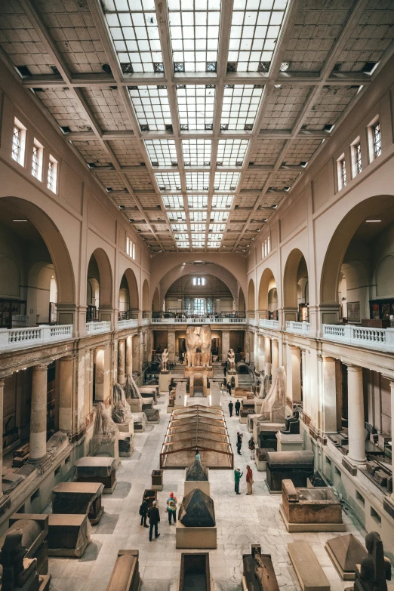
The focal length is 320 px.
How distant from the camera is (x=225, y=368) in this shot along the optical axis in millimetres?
29812

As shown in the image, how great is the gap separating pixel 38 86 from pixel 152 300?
84.8 feet

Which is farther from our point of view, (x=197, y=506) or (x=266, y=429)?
(x=266, y=429)

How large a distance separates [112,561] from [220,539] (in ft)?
9.66

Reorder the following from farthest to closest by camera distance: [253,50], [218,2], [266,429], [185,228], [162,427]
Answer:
[185,228], [162,427], [266,429], [253,50], [218,2]

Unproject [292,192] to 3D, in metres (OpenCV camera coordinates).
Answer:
(5.33, -5.77, 17.98)

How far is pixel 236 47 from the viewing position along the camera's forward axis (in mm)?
8812

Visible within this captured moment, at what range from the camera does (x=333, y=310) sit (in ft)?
45.7

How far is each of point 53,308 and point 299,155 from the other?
1556 cm

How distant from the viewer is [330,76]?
9461 millimetres

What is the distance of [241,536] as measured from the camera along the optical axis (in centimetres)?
928

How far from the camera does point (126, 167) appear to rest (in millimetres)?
15648

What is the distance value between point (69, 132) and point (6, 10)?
507cm

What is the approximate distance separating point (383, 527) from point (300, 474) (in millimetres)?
3467

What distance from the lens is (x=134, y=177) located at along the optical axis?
16750mm

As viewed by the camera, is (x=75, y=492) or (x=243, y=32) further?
(x=75, y=492)

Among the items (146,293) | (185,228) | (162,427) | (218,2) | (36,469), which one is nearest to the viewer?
(218,2)

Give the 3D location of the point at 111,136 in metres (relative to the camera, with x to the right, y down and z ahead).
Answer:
(-3.36, -6.26, 12.66)

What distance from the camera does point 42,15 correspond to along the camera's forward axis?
7.77 metres

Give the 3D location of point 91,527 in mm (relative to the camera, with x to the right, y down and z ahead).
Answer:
(-3164, 6985, 9688)

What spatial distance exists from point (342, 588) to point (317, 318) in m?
8.93

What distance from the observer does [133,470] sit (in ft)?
43.8
